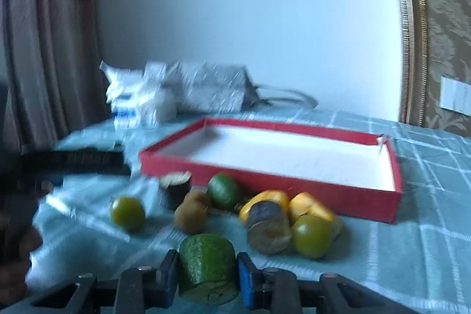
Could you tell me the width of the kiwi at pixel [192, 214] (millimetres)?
Around 29 mm
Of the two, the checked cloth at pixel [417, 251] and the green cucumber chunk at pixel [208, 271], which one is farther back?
The checked cloth
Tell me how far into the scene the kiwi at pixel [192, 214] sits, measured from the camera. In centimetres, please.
Around 23.6 cm
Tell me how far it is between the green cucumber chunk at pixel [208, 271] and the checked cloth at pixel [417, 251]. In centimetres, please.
Around 19.9 cm
